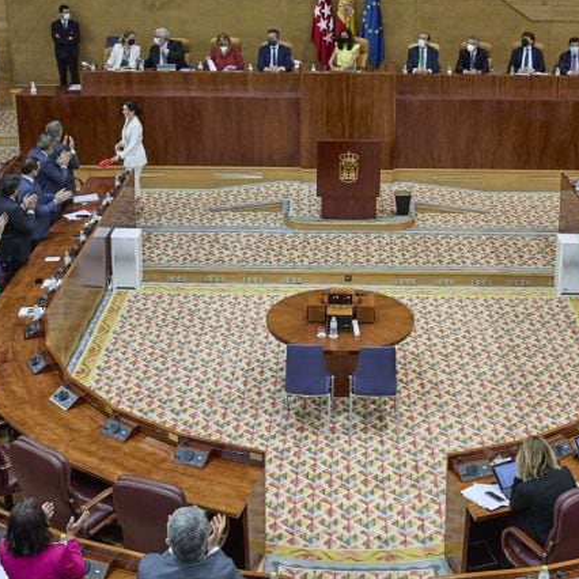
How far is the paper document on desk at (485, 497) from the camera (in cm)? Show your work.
Opposite edges: (470, 485), (506, 507)
Physical size ≈ 26.3 cm
Size in pixels = √((506 - 470)² + (507 - 485)²) = 42 px
Focal length ≈ 1060 px
Depth = focal length · physical size / size in pixels = 1060 · 26.3 / 42 = 663.8 cm
